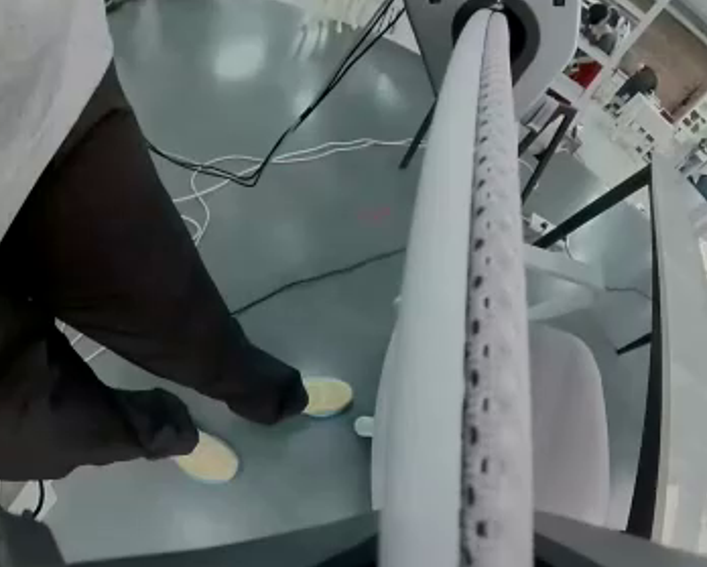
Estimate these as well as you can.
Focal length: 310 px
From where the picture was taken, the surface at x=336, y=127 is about 155 cm away.
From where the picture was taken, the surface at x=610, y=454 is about 79 cm away.
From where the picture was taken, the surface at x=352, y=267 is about 112 cm away.
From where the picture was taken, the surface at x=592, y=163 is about 250 cm away.
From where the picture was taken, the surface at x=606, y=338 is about 109 cm away.
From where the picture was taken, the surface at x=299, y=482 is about 73 cm away.
